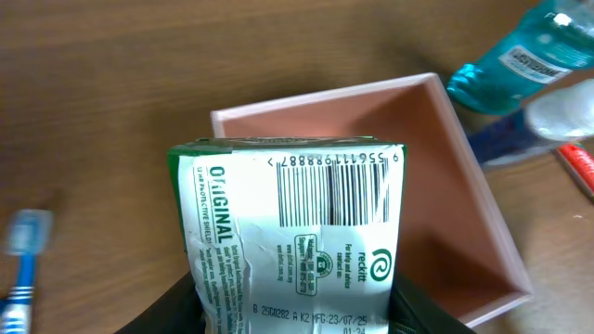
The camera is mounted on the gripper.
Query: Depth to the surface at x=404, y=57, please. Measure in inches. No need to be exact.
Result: The z-distance from the camera to the surface at x=404, y=57 is 15 in.
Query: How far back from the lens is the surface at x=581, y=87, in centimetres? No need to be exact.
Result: In camera coordinates, the surface at x=581, y=87 has a depth of 25 cm.
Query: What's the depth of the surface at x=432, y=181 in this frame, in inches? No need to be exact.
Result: The z-distance from the camera to the surface at x=432, y=181 is 11 in.
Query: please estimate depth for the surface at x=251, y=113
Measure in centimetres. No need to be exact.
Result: The camera is separated from the surface at x=251, y=113 by 23 cm.
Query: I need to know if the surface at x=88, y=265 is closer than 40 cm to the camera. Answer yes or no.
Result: Yes.
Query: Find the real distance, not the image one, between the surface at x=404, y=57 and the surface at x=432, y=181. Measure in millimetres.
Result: The distance from the surface at x=404, y=57 to the surface at x=432, y=181 is 180 mm.
